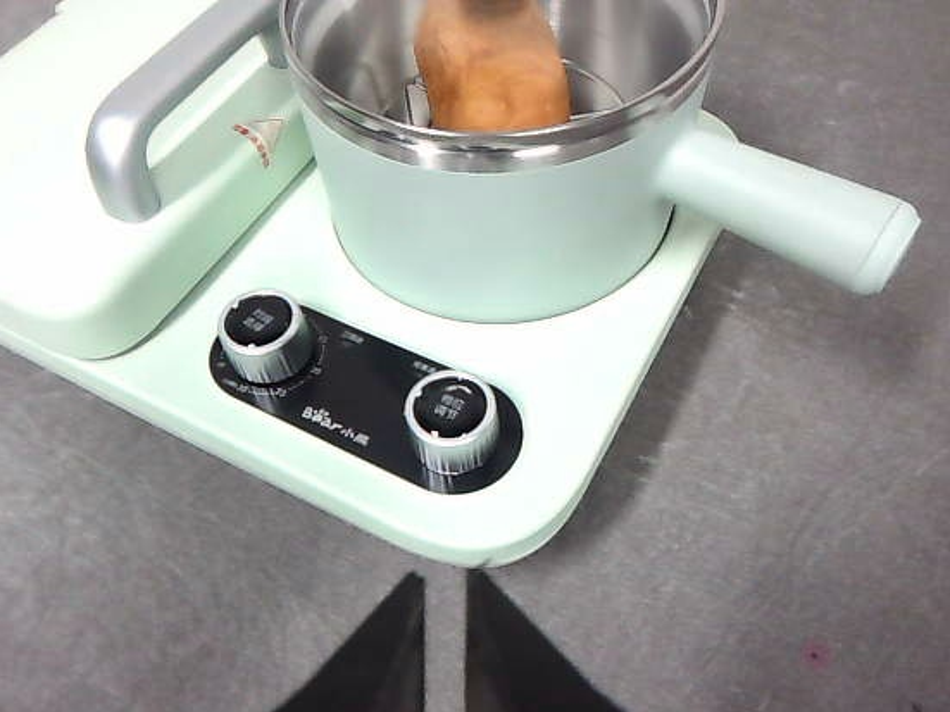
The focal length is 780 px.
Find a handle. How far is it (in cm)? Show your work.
Pixel: (838, 228)
Edges: (674, 146), (902, 258)
Span in pixels = √((902 − 674)² + (258 − 146)²) = 254 px
True span ≈ 8.2 cm
Distance from the camera = focal length × true span ÷ span in pixels = 780 × 8.2 ÷ 254 = 25.2 cm
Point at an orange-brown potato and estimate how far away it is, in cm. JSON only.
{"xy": [487, 52], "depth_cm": 28.2}
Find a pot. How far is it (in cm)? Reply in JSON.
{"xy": [509, 224], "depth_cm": 27.2}
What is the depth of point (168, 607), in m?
0.32
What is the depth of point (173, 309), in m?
0.33
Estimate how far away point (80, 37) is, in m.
0.40
